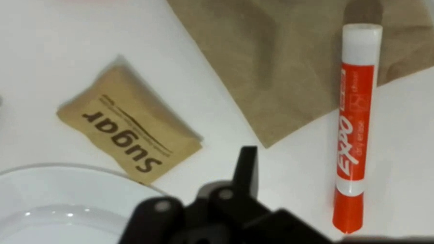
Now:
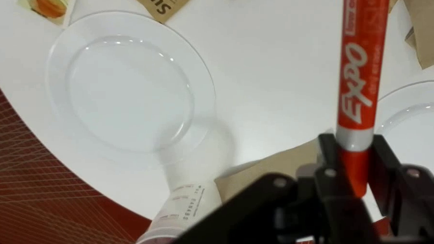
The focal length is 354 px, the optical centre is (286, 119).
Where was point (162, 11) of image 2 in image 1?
[146, 168]
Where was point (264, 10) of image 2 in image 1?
[323, 165]
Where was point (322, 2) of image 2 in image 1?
[425, 155]
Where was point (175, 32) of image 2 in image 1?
hidden
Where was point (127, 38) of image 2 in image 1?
[82, 208]
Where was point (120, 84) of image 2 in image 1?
out of view
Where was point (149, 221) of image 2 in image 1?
out of view
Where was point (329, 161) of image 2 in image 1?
on the gripper
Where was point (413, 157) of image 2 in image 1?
out of view
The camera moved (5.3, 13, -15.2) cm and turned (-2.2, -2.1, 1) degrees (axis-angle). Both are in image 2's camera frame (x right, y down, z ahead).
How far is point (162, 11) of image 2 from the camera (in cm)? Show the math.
Match in image 1: (146, 168)
Lens distortion: small
With the camera's turn undone = (146, 168) rotated by (2.2, 2.1, -1) degrees = (162, 156)
Parallax in y = 156 − 11 = 145 px
Pixels from centre = 156 − 119 = 37 px
Depth = (focal length × move down − pixels from centre × move ahead) / parallax = (354 × 13 − 37 × (-15.2)) / 145 = (4602 − (-562.4)) / 145 = 5164.4 / 145 = 35.6 cm
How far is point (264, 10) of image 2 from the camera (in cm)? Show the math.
Match in image 1: (323, 165)
Lens distortion: small
With the camera's turn undone = (323, 165) rotated by (2.2, 2.1, -1) degrees = (337, 151)
Parallax in y = 151 − 10 = 141 px
Pixels from centre = 151 − 119 = 32 px
Depth = (focal length × move down − pixels from centre × move ahead) / parallax = (354 × 13 − 32 × (-15.2)) / 141 = (4602 − (-486.4)) / 141 = 5088.4 / 141 = 36.1 cm
